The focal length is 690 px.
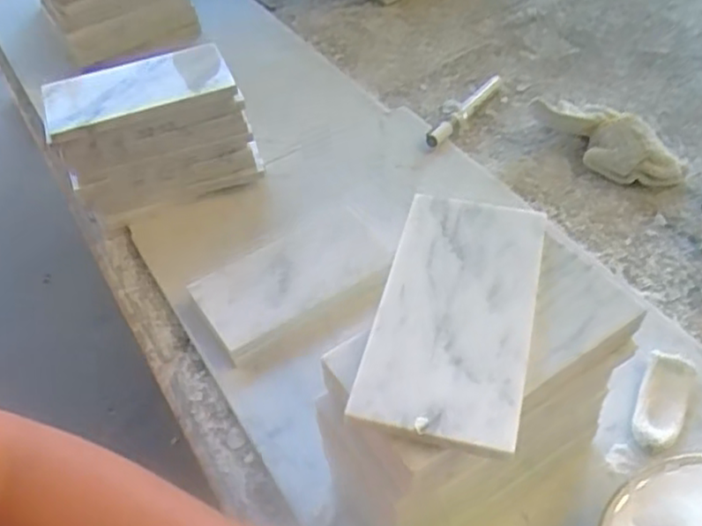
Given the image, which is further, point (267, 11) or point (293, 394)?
point (267, 11)

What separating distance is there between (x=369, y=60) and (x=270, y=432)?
18.35 inches

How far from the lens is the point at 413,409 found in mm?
310

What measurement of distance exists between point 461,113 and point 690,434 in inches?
14.19

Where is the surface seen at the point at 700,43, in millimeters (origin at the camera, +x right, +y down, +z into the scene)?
(386, -242, 759)

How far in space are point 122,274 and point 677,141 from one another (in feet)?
1.71

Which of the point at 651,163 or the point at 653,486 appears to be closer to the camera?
the point at 653,486

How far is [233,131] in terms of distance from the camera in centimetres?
57.3

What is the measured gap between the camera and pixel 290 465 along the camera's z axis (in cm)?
44.9

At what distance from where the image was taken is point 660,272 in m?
0.55

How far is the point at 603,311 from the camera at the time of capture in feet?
1.16

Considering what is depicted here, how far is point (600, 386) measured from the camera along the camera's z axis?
387mm

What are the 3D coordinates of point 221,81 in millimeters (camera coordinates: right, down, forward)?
(-106, -148, 561)

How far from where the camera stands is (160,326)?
53.4cm

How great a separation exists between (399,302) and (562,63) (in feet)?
1.69

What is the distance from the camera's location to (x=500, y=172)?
0.64 m

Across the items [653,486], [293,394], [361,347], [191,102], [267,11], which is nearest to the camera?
[361,347]

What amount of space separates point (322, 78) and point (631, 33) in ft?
1.17

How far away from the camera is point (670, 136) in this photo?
662 millimetres

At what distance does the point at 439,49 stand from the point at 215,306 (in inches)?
16.53

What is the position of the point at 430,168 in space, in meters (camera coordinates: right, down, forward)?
(0.074, -0.087, 0.633)

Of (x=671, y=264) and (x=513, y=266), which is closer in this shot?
(x=513, y=266)

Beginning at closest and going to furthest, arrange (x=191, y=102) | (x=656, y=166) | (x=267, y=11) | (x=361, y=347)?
(x=361, y=347)
(x=191, y=102)
(x=656, y=166)
(x=267, y=11)
